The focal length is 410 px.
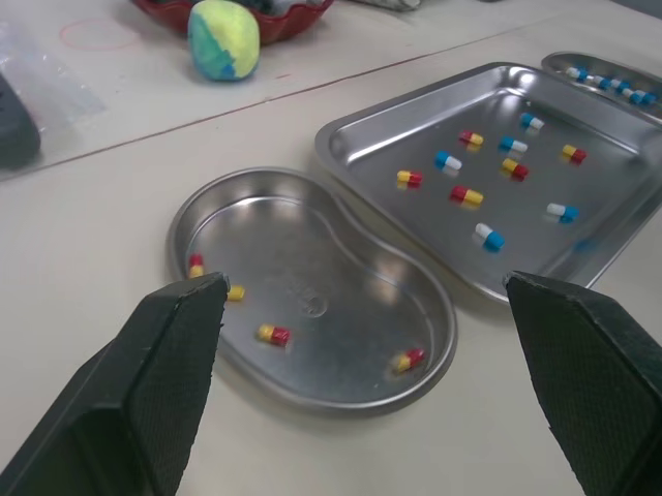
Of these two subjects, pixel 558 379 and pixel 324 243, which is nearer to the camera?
pixel 558 379

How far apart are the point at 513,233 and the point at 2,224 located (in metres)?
0.33

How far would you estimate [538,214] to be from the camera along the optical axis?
305mm

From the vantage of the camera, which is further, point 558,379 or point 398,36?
point 398,36

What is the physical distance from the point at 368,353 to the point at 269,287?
6.8 cm

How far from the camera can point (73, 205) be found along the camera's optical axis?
0.852ft

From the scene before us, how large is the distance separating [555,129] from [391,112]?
0.18m

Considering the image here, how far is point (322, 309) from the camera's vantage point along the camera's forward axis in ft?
0.75

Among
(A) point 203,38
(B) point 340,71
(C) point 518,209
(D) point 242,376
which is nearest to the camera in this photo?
(D) point 242,376

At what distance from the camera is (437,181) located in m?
0.32

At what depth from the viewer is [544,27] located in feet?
1.96

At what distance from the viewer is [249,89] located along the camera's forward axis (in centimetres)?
38.4

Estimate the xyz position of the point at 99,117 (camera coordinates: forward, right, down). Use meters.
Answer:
(0.330, -0.191, -0.110)

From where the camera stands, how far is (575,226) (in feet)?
0.98

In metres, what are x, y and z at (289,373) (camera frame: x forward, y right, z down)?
(0.200, -0.021, 0.060)

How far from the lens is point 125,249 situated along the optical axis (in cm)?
23.8

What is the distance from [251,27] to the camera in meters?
0.36

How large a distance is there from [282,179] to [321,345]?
11.9 centimetres

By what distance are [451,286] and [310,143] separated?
16.9 cm

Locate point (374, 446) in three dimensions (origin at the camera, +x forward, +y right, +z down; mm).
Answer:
(176, 19, 85)

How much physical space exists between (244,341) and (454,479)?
0.380ft

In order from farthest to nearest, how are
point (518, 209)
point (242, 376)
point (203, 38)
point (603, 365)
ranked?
point (203, 38) > point (518, 209) > point (242, 376) > point (603, 365)

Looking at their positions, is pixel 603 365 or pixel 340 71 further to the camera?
pixel 340 71
